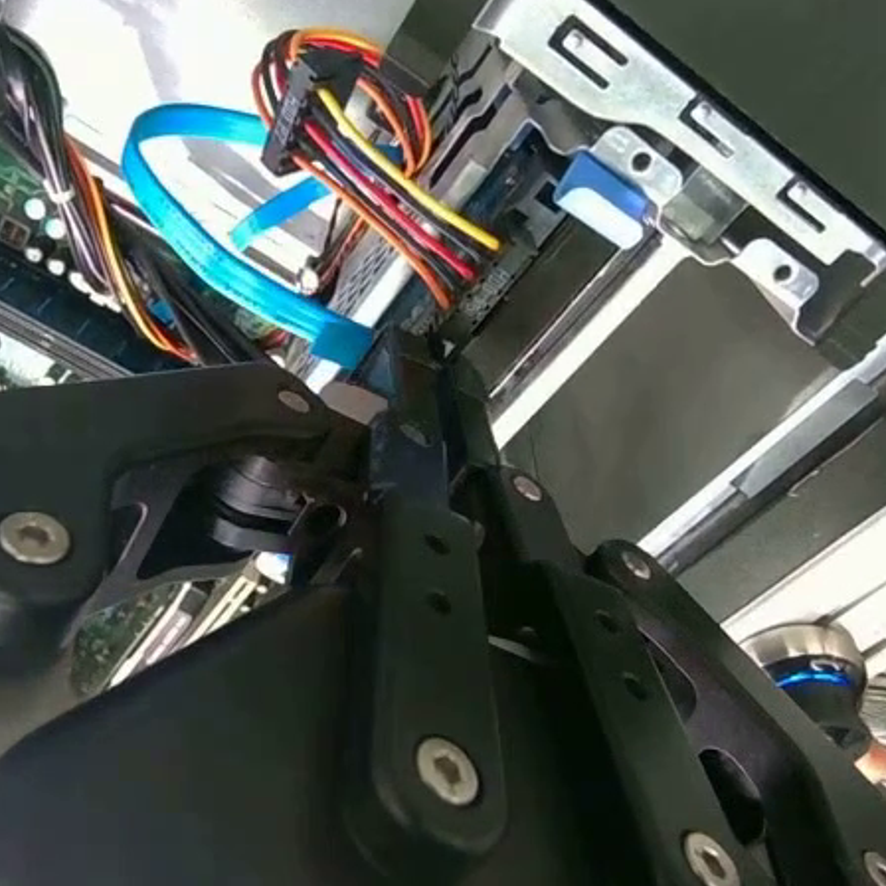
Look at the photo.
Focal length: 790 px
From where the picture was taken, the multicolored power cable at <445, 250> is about one hundred forty-nine millimetres away.
